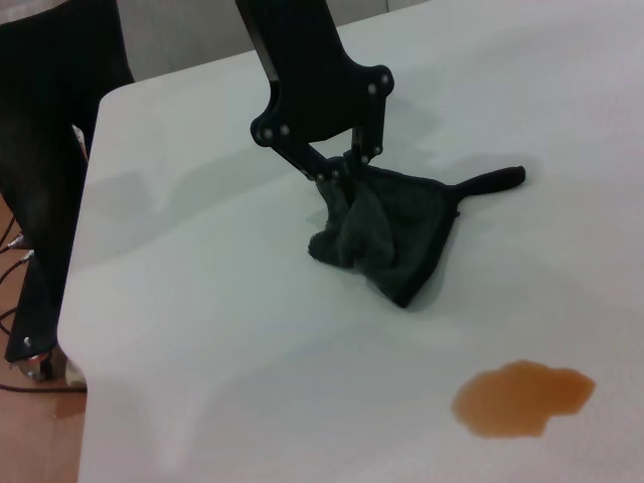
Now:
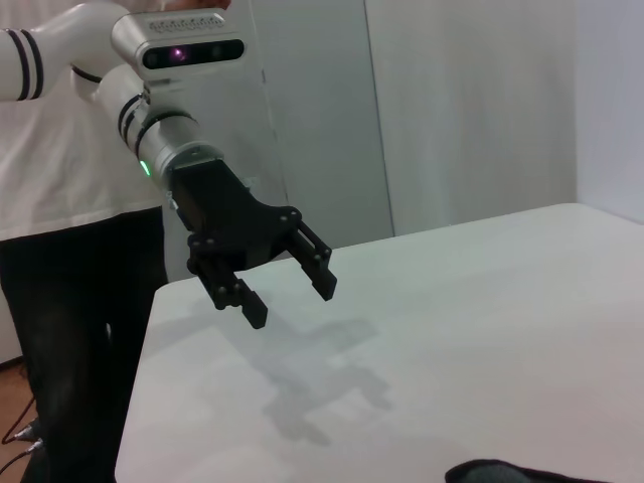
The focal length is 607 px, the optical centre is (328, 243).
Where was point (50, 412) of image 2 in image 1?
[31, 225]
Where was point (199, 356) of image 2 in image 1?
[150, 186]
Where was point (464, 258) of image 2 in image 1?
[463, 45]
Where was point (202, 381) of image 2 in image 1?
[154, 218]
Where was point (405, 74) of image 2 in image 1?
out of view
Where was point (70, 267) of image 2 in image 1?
[17, 69]
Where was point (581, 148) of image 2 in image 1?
out of view
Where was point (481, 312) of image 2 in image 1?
[481, 118]
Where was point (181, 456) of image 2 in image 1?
[130, 312]
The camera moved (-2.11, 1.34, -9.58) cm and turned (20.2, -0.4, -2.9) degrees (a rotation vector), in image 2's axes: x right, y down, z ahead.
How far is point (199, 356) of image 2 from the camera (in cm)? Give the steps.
In image 1: (150, 186)
Lens distortion: small
Without the rotation = (150, 186) rotated by (-20.2, 0.4, 2.9) degrees = (147, 394)
Disparity in x = 147 − 199 = -52 px
Pixels from centre = 147 − 328 = -181 px
Depth = (focal length × move right − pixels from centre × move ahead) / disparity = (607 × (-2.11) − (-181) × (-9.58)) / (-52) = (-1280.77 − 1733.98) / (-52) = -3014.75 / (-52) = 58.0 cm
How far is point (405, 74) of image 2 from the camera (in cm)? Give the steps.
In image 1: out of view, so can't triangulate
Estimated depth ≈ 159.2 cm
